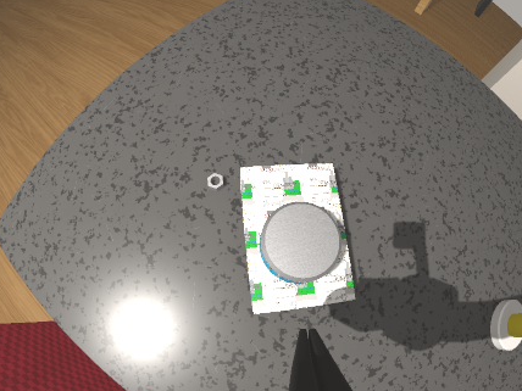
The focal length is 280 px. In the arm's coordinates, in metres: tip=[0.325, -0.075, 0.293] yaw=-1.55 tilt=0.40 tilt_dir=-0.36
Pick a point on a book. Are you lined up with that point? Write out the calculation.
Book: pixel (257, 207)
Where the gripper would land: (270, 316)
Gap right in the image ≈ -0.018 m
Gap up in the image ≈ 0.124 m
Image right, in the arm's axes = (cos(yaw), sin(yaw)) = (cos(-1.55), sin(-1.55)) = (0.021, -1.000)
Image up, in the arm's axes = (-sin(yaw), cos(yaw)) = (1.000, 0.021)
Move = gap right × image right + gap up × image up = -0.018 × (0.021, -1.000) + 0.124 × (1.000, 0.021) = (0.124, 0.021) m
Goal = tip + move = (0.325, -0.075) + (0.124, 0.021) = (0.449, -0.054) m
Distance to move = √(0.124² + 0.021²) = 0.126 m
Lined up (within 0.02 m)? 0.126 ≥ 0.02, so no
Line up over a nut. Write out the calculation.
Nut: pixel (212, 178)
Where the gripper would land: (270, 316)
Gap right in the image ≈ -0.077 m
Gap up in the image ≈ 0.171 m
Image right, in the arm's axes = (cos(yaw), sin(yaw)) = (cos(-1.55), sin(-1.55)) = (0.021, -1.000)
Image up, in the arm's axes = (-sin(yaw), cos(yaw)) = (1.000, 0.021)
Move = gap right × image right + gap up × image up = -0.077 × (0.021, -1.000) + 0.171 × (1.000, 0.021) = (0.169, 0.081) m
Goal = tip + move = (0.325, -0.075) + (0.169, 0.081) = (0.494, 0.006) m
Distance to move = √(0.169² + 0.081²) = 0.187 m
Lined up before moving (within 0.02 m)? 0.187 ≥ 0.02, so no
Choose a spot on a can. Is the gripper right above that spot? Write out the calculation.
Can: pixel (300, 243)
Where the gripper would land: (270, 316)
Gap right in the image ≈ 0.024 m
Gap up in the image ≈ 0.078 m
Image right, in the arm's axes = (cos(yaw), sin(yaw)) = (cos(-1.55), sin(-1.55)) = (0.021, -1.000)
Image up, in the arm's axes = (-sin(yaw), cos(yaw)) = (1.000, 0.021)
Move = gap right × image right + gap up × image up = 0.024 × (0.021, -1.000) + 0.078 × (1.000, 0.021) = (0.079, -0.022) m
Goal = tip + move = (0.325, -0.075) + (0.079, -0.022) = (0.404, -0.097) m
Distance to move = √(0.079² + (-0.022)²) = 0.082 m
Lined up (within 0.02 m)? 0.082 ≥ 0.02, so no
